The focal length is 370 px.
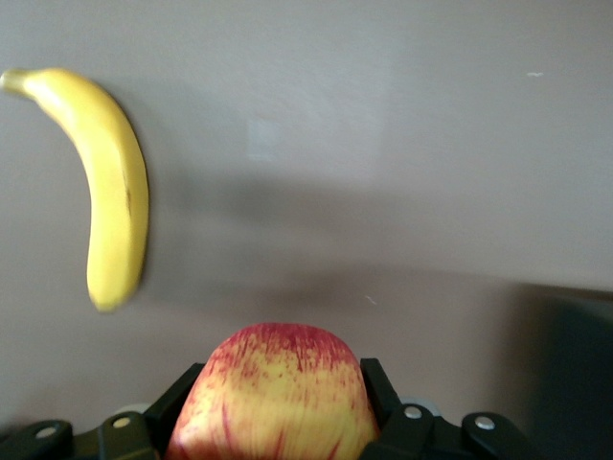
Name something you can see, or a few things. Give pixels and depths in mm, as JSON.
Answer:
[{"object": "apple", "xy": [275, 393], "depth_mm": 122}]

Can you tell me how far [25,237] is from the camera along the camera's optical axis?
11.93 inches

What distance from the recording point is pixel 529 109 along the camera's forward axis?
0.28 meters

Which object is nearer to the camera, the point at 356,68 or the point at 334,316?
the point at 356,68

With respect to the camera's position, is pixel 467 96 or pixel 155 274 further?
pixel 155 274

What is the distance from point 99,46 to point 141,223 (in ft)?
0.43

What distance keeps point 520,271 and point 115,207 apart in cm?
32.4

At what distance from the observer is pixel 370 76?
27.4 cm

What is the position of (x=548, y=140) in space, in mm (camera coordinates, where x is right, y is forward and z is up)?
(186, 287, 73)

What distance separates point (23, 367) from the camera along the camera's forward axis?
33.1 cm

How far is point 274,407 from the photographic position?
118 millimetres

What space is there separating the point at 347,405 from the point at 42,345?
0.33 meters

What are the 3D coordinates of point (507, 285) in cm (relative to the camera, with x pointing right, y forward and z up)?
(16.9, 31.5, -4.4)

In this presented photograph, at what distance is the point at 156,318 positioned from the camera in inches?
12.63

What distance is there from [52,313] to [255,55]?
0.28 metres

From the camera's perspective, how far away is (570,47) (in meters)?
0.27

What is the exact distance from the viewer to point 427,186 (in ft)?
0.97

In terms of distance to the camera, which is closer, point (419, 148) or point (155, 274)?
point (419, 148)
